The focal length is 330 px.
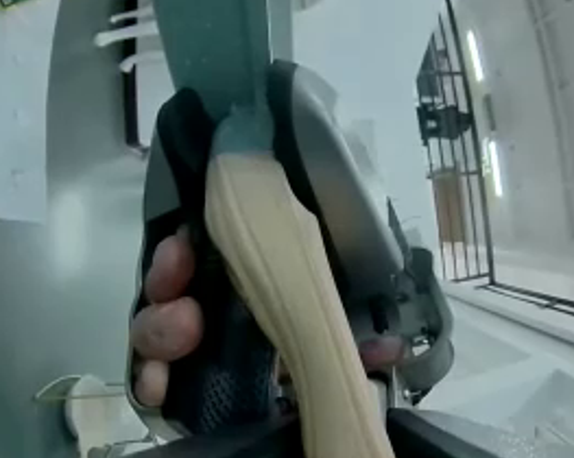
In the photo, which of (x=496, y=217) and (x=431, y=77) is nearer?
(x=431, y=77)

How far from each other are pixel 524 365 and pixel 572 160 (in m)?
4.695

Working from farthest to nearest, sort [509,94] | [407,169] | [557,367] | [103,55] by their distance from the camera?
[509,94] > [407,169] > [103,55] > [557,367]

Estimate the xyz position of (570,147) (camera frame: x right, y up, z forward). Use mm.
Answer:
(4632, 1468, 4158)

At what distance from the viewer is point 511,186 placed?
19.082 ft

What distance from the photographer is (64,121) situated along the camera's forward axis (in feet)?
5.652

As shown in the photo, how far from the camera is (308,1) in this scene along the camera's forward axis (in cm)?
228.8

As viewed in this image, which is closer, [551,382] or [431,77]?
[551,382]

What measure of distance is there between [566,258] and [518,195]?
172.5cm

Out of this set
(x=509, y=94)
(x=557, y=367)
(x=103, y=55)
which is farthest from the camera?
(x=509, y=94)

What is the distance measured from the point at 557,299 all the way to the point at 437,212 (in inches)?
76.54

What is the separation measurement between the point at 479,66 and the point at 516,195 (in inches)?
121.97

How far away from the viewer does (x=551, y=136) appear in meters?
4.576

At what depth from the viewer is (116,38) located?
1916mm

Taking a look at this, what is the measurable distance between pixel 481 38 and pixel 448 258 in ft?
18.110

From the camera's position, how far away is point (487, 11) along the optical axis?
562.1 cm

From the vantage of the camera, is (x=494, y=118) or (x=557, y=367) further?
(x=494, y=118)

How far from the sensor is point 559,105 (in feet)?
13.985

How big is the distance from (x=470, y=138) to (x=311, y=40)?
10.249ft

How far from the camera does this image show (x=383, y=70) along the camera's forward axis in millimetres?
2368

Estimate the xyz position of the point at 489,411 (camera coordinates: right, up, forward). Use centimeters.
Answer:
(104.3, -98.2, 138.2)

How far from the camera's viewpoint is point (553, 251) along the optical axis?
186.41 inches

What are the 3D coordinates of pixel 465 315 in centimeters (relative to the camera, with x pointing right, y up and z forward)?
(157.7, -77.7, 258.7)
